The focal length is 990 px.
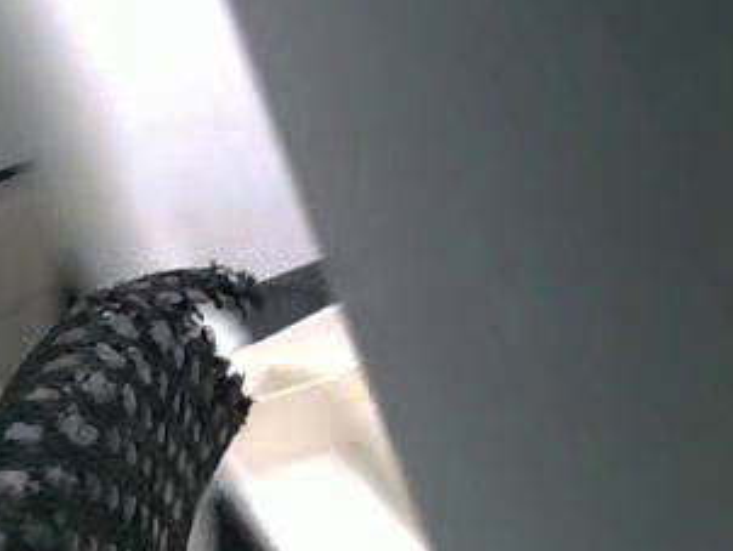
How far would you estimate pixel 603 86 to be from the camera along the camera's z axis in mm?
67

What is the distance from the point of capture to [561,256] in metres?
0.072

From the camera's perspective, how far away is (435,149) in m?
0.075

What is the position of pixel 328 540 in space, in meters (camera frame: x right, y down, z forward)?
(-0.011, 0.079, 0.302)

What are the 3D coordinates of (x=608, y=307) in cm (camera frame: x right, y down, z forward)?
(1.8, 0.2, 7.2)

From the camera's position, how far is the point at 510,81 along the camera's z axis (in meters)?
0.072

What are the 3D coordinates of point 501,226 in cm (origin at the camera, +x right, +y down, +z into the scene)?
(1.0, -0.4, 7.5)

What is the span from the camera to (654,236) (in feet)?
0.224

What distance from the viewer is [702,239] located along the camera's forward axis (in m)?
0.068

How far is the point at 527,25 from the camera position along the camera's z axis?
0.297 feet

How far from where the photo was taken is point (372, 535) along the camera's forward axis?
301 mm

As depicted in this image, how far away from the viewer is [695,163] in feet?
0.218
